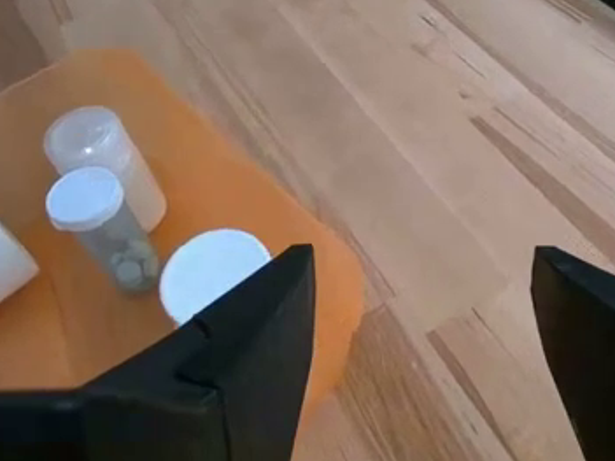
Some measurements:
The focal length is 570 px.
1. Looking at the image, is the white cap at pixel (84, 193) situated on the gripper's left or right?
Left
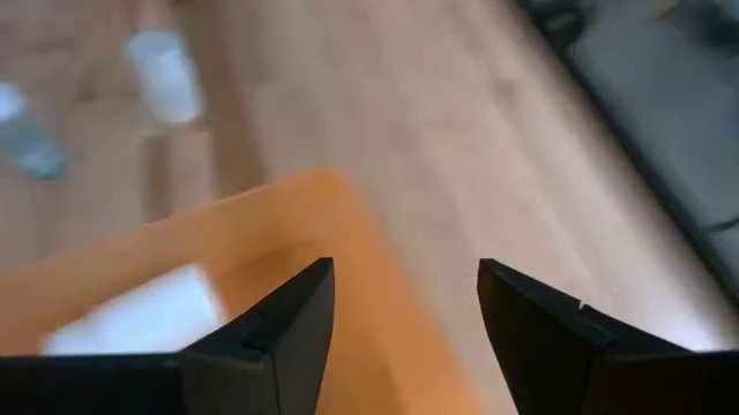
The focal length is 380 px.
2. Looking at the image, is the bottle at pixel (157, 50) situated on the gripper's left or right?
Left
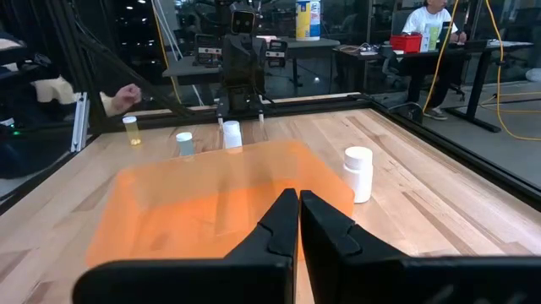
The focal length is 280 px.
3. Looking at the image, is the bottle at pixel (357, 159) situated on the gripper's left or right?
Right
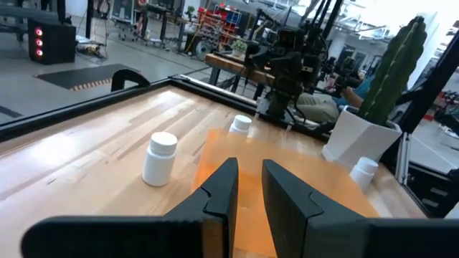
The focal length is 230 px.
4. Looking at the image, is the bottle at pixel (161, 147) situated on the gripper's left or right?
Left
